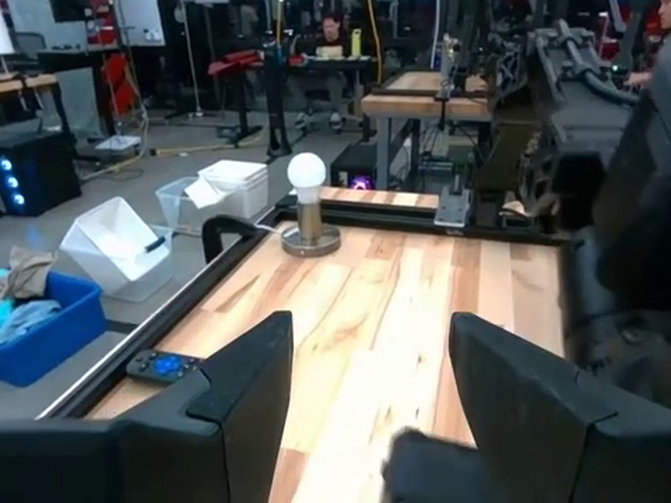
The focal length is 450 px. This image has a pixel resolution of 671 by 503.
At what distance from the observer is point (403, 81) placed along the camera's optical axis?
243.5cm

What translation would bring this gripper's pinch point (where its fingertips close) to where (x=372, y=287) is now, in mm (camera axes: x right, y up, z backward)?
(44, -31, -546)

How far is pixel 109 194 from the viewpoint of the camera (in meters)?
3.469

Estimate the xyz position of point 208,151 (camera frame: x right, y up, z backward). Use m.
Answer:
(-1.250, 0.986, -4.462)

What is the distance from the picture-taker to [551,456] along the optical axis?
0.216 ft

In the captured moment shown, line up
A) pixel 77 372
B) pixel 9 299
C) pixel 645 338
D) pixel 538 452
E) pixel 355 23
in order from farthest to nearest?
1. pixel 355 23
2. pixel 9 299
3. pixel 77 372
4. pixel 645 338
5. pixel 538 452

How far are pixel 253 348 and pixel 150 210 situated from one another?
335.1 cm

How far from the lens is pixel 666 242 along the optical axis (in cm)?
15.4

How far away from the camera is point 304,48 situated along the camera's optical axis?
406.6 centimetres

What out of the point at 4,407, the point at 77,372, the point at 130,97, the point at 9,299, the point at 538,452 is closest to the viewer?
the point at 538,452

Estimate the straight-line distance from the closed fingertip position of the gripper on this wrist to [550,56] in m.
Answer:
0.348

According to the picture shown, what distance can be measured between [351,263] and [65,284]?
1827 mm

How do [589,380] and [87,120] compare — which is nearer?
[589,380]

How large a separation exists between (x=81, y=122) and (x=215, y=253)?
4.036 m

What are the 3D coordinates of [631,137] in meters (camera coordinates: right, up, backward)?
(0.107, 0.041, -0.164)

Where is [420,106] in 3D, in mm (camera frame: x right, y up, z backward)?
(378, 649, -2035)

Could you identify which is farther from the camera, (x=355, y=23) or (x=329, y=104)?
(x=329, y=104)

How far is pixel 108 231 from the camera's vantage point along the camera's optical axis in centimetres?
230.4

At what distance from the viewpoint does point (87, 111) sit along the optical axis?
409.1 cm

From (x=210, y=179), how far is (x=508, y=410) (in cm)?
301.7

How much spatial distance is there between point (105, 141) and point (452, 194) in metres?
4.285

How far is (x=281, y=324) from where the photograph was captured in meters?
0.095

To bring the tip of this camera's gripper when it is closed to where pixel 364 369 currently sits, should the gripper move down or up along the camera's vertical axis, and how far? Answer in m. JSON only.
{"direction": "down", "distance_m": 0.111}

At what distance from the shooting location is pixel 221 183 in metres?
2.881

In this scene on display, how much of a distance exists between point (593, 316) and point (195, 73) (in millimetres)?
5345

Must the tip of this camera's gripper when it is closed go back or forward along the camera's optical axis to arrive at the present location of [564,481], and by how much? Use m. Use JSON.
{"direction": "back", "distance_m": 0.046}

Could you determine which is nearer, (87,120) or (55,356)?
(55,356)
